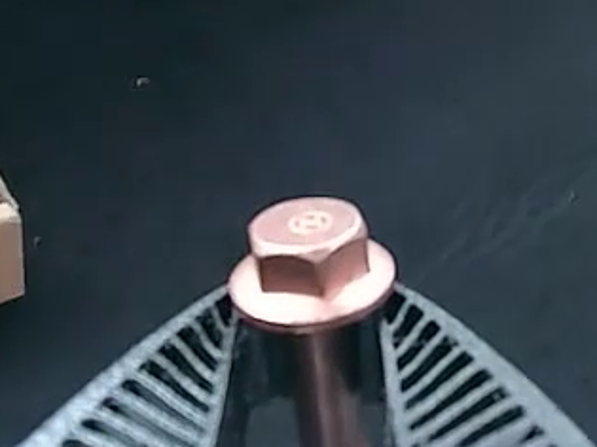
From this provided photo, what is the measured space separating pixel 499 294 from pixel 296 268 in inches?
8.12

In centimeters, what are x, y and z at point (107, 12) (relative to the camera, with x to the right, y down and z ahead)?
(-8.1, -9.0, 37.1)

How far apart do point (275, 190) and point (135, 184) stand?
0.050 m

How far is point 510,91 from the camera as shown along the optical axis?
1.260 feet

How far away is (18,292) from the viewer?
27.0cm

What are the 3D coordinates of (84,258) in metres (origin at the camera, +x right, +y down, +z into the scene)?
(-0.068, 0.011, 0.287)

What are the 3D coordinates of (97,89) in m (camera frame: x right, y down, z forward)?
(-0.077, -0.052, 0.339)

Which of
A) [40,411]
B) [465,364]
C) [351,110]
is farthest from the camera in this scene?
[351,110]

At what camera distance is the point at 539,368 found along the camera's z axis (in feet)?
0.943

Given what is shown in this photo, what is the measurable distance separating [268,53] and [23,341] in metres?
0.164

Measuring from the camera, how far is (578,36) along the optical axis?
42.7 cm

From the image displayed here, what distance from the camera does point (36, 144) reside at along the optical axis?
12.41 inches

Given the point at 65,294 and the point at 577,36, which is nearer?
the point at 65,294

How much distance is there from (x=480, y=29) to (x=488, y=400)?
343 mm

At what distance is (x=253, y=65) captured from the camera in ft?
1.195

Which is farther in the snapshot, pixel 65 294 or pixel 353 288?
pixel 65 294

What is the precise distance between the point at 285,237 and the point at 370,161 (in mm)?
227

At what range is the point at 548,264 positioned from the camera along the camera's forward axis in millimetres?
318

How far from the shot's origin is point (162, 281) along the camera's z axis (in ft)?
0.941

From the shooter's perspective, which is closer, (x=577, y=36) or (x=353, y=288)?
(x=353, y=288)

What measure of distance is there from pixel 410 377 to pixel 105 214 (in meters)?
0.212

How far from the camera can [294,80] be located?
0.362 metres

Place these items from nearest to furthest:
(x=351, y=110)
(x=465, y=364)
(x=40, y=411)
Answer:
1. (x=465, y=364)
2. (x=40, y=411)
3. (x=351, y=110)
